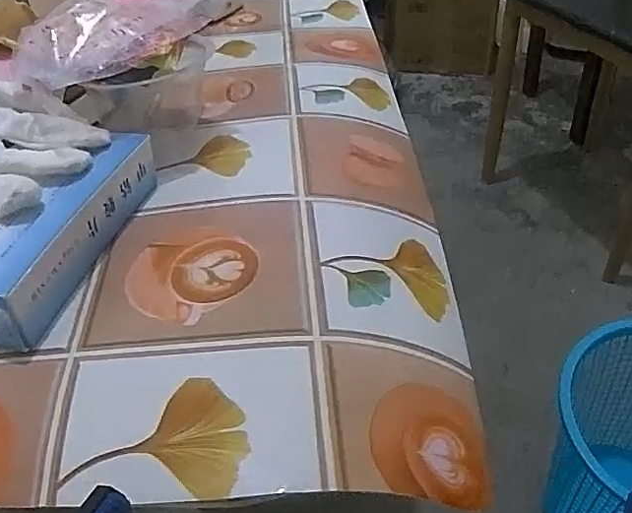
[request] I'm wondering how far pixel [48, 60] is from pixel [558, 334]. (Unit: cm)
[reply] approximately 81.7 centimetres
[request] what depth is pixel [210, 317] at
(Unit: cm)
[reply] approximately 24.7 centimetres
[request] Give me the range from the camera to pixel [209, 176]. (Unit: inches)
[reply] approximately 13.2 inches
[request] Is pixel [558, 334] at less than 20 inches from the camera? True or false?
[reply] false
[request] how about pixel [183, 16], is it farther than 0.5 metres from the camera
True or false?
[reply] false
